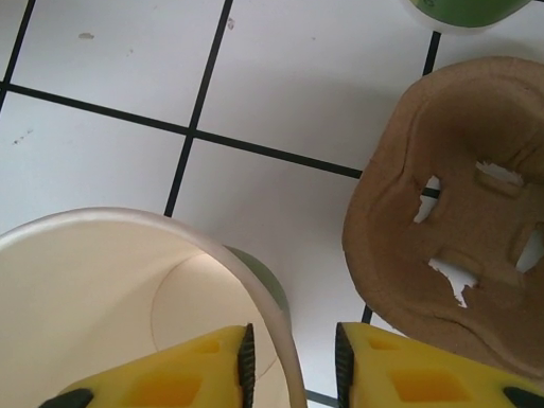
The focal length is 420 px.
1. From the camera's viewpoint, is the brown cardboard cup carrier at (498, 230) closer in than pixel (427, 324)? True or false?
False
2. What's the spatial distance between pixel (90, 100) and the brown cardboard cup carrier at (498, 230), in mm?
198 mm
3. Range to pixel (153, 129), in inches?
7.9 in
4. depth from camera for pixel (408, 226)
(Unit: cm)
18.2 cm
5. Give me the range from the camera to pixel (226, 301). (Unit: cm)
19.0 cm
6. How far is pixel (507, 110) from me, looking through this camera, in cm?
14.7 cm
